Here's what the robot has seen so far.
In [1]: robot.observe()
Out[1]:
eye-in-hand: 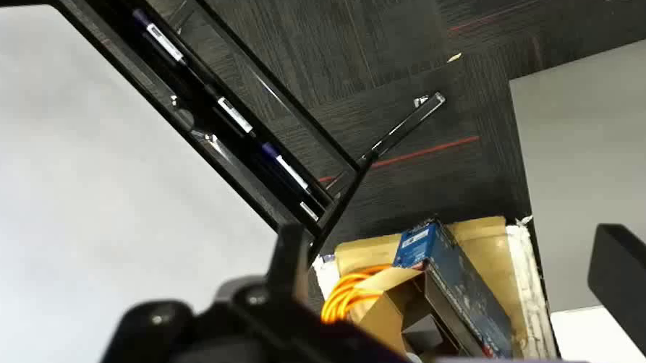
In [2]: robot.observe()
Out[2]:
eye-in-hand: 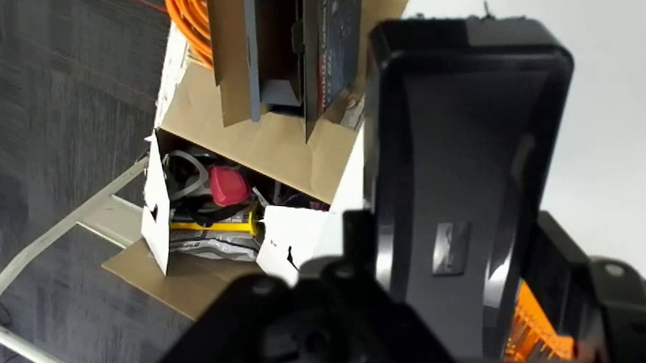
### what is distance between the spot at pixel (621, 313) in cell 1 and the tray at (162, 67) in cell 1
0.9 m

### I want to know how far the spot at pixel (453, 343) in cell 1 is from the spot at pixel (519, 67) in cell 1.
0.8 m

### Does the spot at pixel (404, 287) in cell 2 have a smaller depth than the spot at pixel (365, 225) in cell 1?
yes

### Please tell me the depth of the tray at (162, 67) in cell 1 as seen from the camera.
1.0 m

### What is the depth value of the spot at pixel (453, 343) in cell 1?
1.0 m

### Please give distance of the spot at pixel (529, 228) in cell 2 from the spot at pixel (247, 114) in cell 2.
0.9 m

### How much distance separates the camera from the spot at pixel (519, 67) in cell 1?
1.4 m

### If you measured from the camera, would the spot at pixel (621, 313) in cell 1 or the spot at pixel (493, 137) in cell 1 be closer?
the spot at pixel (621, 313) in cell 1

